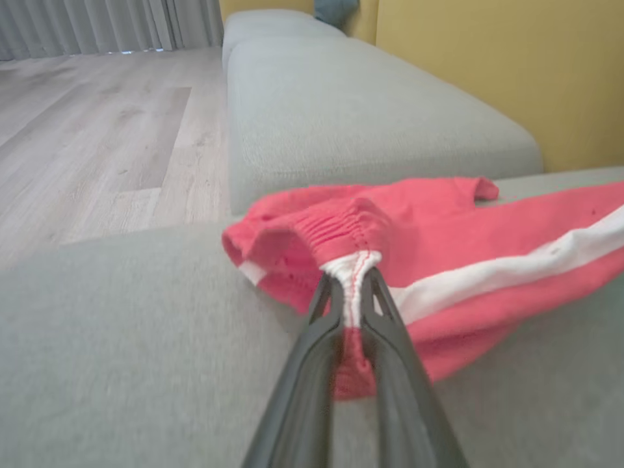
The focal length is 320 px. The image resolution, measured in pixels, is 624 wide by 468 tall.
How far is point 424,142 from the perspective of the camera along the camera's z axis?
0.507 meters

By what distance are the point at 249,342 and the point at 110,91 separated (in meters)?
2.364

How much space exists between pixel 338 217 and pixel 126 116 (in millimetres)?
1900

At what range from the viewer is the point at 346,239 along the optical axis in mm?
105

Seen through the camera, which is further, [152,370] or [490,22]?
[490,22]

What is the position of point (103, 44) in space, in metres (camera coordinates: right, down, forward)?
(-1.826, -1.670, 3.000)

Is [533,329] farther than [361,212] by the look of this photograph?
Yes

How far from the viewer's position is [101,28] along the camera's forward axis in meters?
2.929

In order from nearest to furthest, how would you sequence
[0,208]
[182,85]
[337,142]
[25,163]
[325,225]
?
[325,225] < [337,142] < [0,208] < [25,163] < [182,85]

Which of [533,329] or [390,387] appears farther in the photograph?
[533,329]

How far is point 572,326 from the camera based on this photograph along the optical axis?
0.599 ft

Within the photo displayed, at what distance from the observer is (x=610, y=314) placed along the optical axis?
187 millimetres

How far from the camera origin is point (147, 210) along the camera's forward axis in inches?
39.76

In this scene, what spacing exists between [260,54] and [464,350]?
1069mm

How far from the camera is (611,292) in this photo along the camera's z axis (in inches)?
7.91

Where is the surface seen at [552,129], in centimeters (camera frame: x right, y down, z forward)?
(46.3, -20.5, 56.1)

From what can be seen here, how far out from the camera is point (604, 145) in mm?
495

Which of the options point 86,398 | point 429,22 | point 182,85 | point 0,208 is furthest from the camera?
point 182,85

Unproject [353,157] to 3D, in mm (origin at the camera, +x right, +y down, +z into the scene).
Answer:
(64, -116, 485)

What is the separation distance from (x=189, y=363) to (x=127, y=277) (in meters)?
0.113

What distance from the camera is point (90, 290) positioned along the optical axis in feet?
0.850

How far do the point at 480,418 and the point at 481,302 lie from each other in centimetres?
6.7

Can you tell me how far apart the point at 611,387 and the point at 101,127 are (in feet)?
6.222
